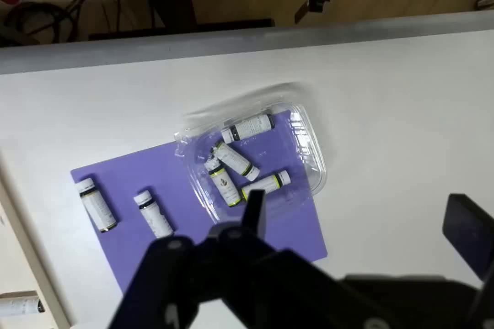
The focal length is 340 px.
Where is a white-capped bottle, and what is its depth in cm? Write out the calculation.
Pixel: (94, 202)
Opposite edges: (81, 180), (109, 230)
Size in pixels = √((109 − 81)² + (230 − 180)²) = 57 px
Physical size ≈ 7.9 cm
Distance from the camera = focal length × physical size / size in pixels = 340 × 7.9 / 57 = 47.1 cm
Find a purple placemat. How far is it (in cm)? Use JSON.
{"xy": [149, 169], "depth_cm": 49.5}
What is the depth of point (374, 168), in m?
0.580
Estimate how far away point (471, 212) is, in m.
0.138
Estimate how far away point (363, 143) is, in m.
0.567
